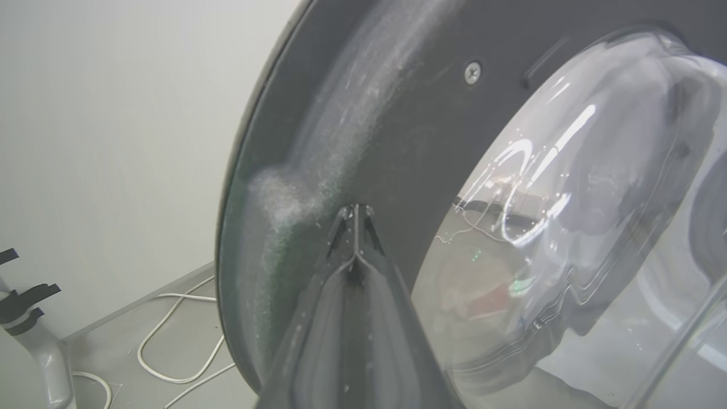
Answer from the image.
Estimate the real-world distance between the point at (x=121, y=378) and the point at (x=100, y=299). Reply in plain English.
Measured in 3D, the distance from the point at (x=121, y=378) to the point at (x=100, y=299) is 215 millimeters.
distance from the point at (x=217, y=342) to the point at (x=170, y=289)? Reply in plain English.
The estimated distance from the point at (x=170, y=289) to the point at (x=217, y=342) is 288 millimeters.
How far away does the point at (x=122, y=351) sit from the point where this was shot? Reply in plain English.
The point at (x=122, y=351) is at a depth of 680 millimeters.
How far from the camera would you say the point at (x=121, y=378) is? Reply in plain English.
The z-distance from the camera to the point at (x=121, y=378) is 617 millimeters.
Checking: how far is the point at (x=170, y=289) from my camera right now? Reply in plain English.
Measured from the camera, the point at (x=170, y=289) is 853 millimeters away.
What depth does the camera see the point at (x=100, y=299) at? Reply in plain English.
The distance between the lens and the point at (x=100, y=299) is 703 millimeters.
